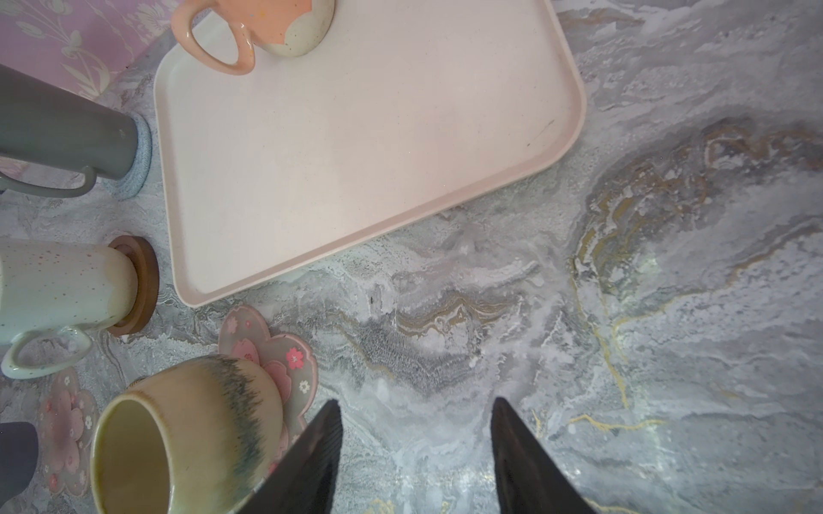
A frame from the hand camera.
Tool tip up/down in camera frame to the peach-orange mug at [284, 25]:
up
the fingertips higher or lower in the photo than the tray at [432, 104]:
lower
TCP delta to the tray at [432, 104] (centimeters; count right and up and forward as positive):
[1.6, 8.2, 16.9]
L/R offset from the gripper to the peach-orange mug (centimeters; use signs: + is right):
-9.5
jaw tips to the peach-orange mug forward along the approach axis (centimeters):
20.8
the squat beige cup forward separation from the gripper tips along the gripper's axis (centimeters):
4.3
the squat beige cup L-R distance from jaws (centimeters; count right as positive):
-12.9
